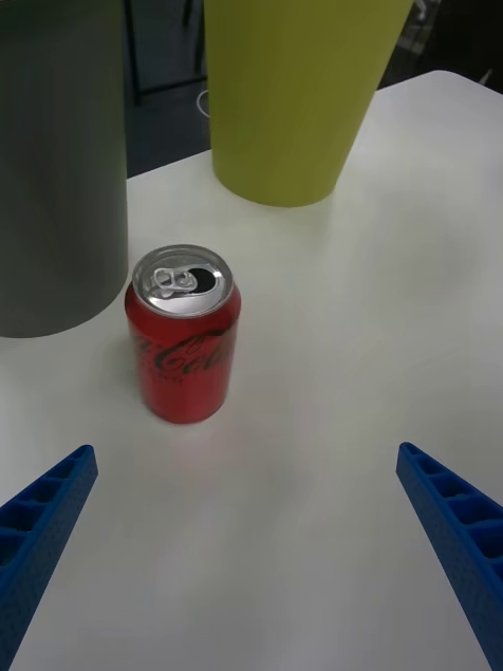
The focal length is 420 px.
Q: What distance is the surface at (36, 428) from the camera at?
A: 28.5 centimetres
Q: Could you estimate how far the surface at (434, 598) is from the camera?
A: 25.5 centimetres
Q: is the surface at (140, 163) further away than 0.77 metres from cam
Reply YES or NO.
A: YES
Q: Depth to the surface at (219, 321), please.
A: 22.0 centimetres
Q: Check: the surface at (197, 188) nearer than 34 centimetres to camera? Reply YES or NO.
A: NO
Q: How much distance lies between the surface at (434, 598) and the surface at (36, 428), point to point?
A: 28.3 centimetres
